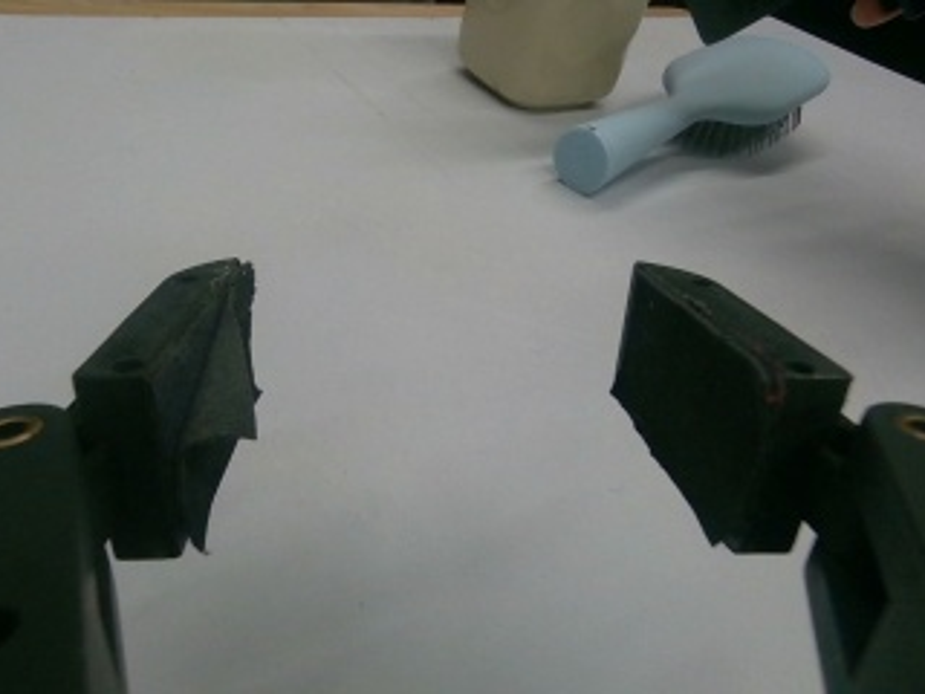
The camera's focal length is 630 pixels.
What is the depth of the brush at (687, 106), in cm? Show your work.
Physical size ≈ 5.3 cm
Edge pixels: (672, 61), (702, 151)
Size in pixels = sqrt((702 - 672)^2 + (151 - 61)^2) = 95 px
Depth = focal length * physical size / size in pixels = 630 * 5.3 / 95 = 35.1 cm
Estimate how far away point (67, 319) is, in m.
0.19
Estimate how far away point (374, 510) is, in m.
0.16
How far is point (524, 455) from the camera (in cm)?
17.6
